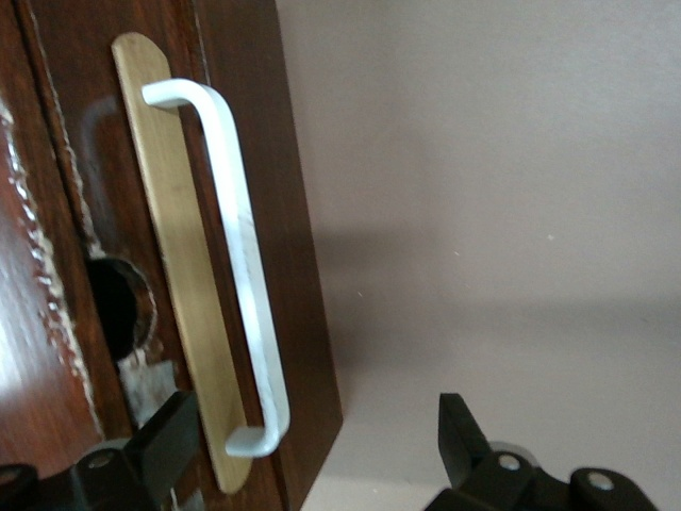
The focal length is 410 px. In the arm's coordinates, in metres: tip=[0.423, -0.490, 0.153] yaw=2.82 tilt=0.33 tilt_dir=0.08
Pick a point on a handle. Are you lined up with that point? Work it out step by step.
Handle: pixel (239, 256)
Going straight down, the gripper lands at: (393, 296)
Offset right in the picture ≈ -0.033 m
Offset up in the picture ≈ 0.063 m
Picture right, in the arm's axes = (cos(yaw), sin(yaw)) = (cos(2.82), sin(2.82)) = (-0.949, 0.316)
Picture up, in the arm's axes = (-sin(yaw), cos(yaw)) = (-0.316, -0.949)
Move = offset right * picture right + offset up * picture up = -0.033 * (-0.949, 0.316) + 0.063 * (-0.316, -0.949) = (0.011, -0.070) m
Target = tip + move = (0.423, -0.490) + (0.011, -0.070) = (0.434, -0.560) m
Length of the move = sqrt(0.011^2 + (-0.070)^2) = 0.071 m
Lined up (within 0.02 m)? 0.071 >= 0.02, so no
